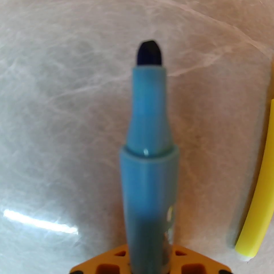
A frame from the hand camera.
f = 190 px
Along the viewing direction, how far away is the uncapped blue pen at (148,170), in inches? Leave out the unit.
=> 1.7
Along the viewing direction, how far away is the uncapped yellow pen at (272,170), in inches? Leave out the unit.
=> 3.2
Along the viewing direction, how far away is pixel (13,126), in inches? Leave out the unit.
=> 3.0
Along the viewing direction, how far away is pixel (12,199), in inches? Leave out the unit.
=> 3.1
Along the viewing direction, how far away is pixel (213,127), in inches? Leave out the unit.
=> 3.4
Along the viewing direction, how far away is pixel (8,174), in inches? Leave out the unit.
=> 3.0
